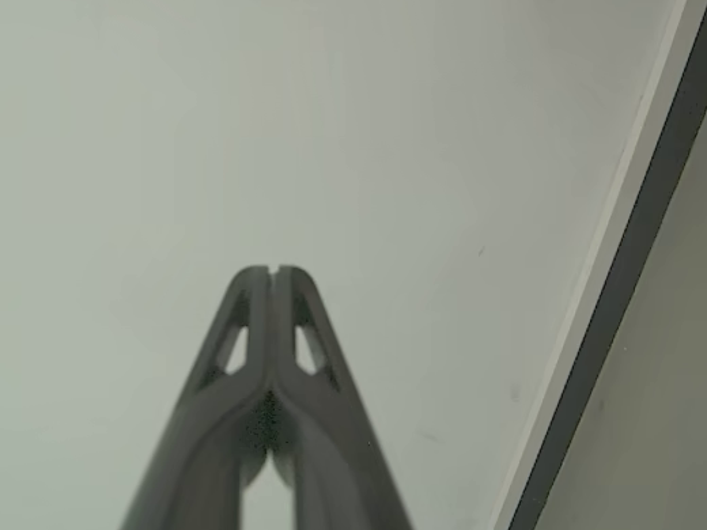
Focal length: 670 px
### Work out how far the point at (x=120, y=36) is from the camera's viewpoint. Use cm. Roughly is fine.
Around 57 centimeters.

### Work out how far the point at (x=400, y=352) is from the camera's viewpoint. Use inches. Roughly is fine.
Roughly 32 inches.

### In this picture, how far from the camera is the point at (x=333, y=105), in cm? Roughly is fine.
I'd say 64 centimeters.

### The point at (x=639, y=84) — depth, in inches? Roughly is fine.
That's 27 inches.

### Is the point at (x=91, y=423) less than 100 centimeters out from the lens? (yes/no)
Yes

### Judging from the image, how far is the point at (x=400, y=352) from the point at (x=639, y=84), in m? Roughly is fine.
I'd say 0.38 meters.

